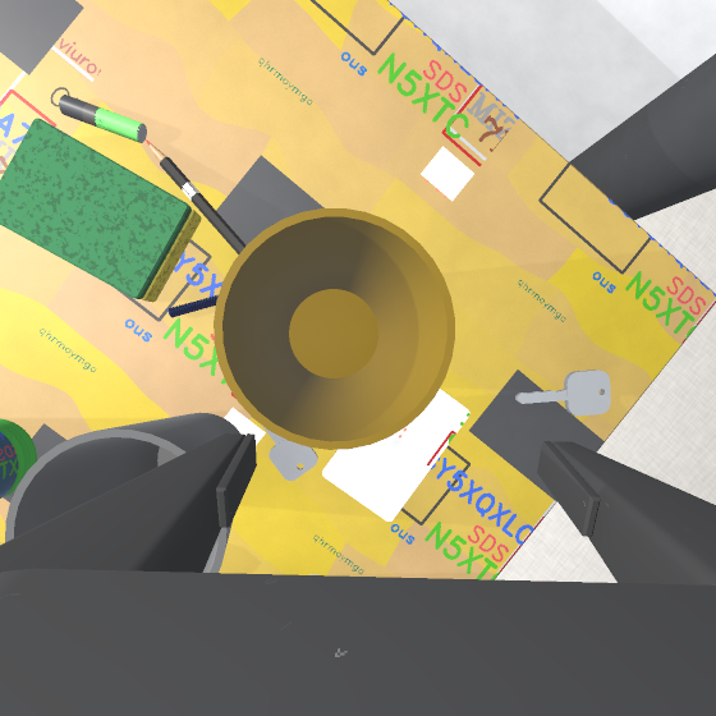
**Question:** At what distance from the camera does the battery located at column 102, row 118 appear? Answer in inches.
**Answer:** 9.2 in

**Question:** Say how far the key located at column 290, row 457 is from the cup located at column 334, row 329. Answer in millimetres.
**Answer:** 81 mm

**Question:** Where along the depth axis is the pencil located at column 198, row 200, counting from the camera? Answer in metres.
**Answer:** 0.242 m

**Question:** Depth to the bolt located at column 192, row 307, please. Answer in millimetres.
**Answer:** 243 mm

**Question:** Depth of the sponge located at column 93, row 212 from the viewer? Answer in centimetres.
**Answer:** 22.2 cm

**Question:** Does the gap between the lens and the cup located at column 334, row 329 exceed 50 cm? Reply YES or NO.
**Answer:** NO

